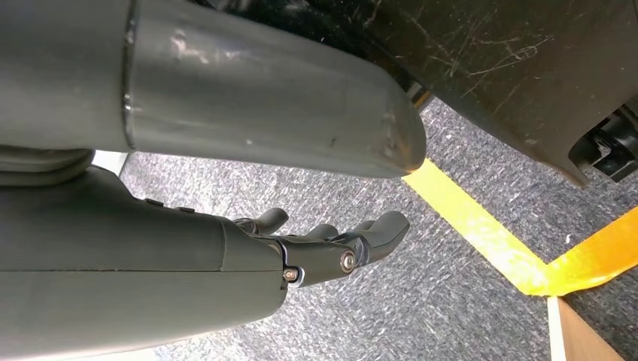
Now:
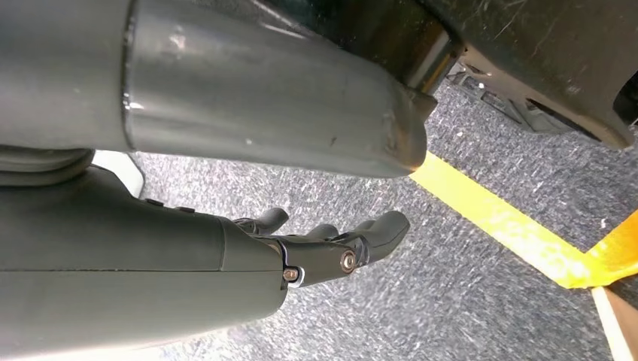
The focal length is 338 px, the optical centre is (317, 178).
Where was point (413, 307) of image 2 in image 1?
[382, 296]
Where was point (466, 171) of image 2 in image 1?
[449, 173]
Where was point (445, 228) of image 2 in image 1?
[422, 225]
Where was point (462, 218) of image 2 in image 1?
[440, 218]
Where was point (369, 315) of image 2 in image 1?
[340, 298]
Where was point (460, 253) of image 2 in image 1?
[434, 250]
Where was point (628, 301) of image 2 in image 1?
[578, 312]
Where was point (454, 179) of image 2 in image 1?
[436, 178]
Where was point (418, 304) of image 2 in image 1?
[388, 294]
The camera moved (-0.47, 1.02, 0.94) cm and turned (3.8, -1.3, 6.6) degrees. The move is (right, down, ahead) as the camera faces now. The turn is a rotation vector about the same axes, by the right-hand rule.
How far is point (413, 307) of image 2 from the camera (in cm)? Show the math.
Match in image 1: (382, 296)
Lens distortion: small
Without the rotation = (382, 296) rotated by (-3.8, 1.3, -6.6) degrees = (407, 313)
Shift in x = 407 - 413 = -6 px, too small to triangulate
Estimated depth ≈ 40.3 cm
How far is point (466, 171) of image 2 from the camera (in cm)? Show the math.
Match in image 1: (449, 173)
Lens distortion: small
Without the rotation = (449, 173) rotated by (-3.8, 1.3, -6.6) degrees = (458, 180)
Shift in y = 180 - 171 = 9 px, too small to triangulate
Estimated depth ≈ 37.0 cm
